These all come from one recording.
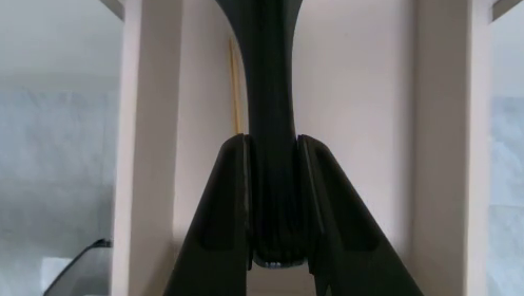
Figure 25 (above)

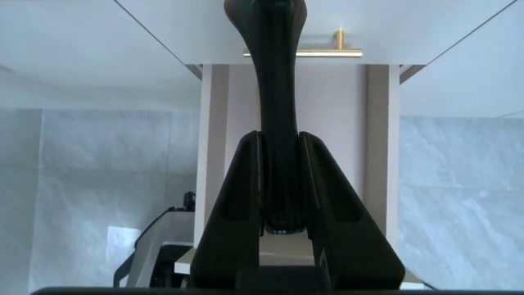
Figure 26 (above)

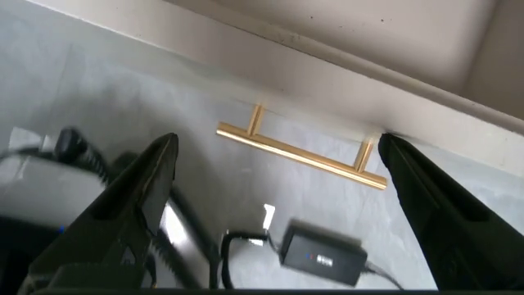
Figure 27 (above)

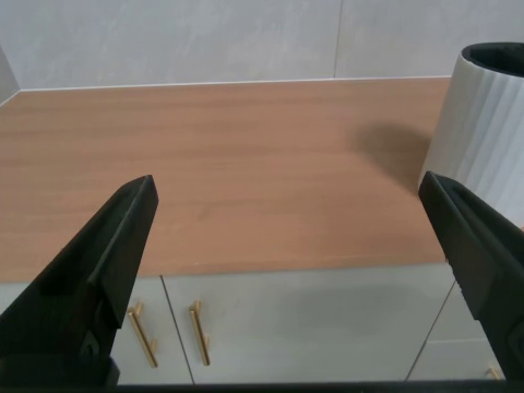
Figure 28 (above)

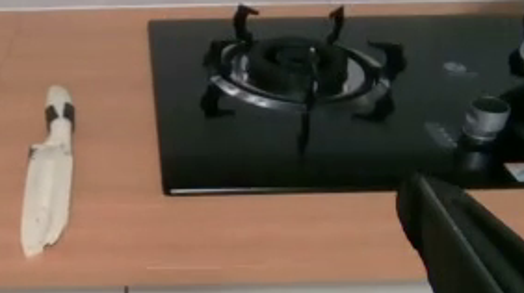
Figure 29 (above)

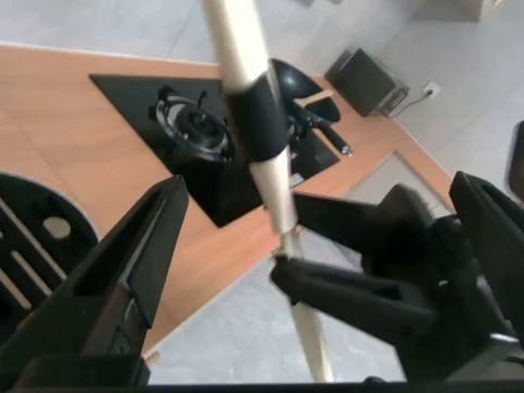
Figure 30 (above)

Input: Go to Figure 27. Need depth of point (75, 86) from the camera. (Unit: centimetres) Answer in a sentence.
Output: It's roughly 65 cm from the lens.
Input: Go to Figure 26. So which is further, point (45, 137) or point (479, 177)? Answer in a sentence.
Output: I think point (45, 137).
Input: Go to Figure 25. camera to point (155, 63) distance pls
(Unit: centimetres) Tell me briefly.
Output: About 39 cm from the camera.
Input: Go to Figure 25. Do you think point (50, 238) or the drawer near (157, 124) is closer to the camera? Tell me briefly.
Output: Should be the drawer near (157, 124).
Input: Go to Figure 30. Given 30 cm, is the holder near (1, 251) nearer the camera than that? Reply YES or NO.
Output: YES.
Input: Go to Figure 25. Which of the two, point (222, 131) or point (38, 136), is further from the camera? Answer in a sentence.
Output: Point (38, 136) is deeper.
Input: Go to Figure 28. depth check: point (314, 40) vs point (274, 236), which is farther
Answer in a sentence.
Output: The more distant is point (314, 40).
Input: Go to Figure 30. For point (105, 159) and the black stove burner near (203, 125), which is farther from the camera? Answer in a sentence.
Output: That would be the black stove burner near (203, 125).
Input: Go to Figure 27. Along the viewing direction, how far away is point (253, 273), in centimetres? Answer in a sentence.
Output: It's 67 cm away.
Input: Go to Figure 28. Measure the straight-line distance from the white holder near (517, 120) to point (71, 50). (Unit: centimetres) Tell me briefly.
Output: 91 cm
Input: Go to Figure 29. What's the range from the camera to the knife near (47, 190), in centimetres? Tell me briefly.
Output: Somewhere near 51 cm.
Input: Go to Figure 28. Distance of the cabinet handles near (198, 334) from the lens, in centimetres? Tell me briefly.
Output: Somewhere near 51 cm.
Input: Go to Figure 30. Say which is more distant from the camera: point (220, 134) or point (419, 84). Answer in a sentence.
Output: Point (419, 84) is farther.
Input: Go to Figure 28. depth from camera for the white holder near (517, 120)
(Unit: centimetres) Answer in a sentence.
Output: I'd estimate 37 cm.
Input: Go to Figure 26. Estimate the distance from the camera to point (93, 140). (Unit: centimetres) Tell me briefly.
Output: 113 cm from the camera.
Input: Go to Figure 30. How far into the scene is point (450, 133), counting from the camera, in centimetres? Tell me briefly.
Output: Maybe 160 cm.
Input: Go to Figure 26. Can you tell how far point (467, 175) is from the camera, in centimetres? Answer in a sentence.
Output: That's 96 cm.
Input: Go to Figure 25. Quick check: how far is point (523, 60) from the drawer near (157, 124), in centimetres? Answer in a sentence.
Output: I get 52 cm.
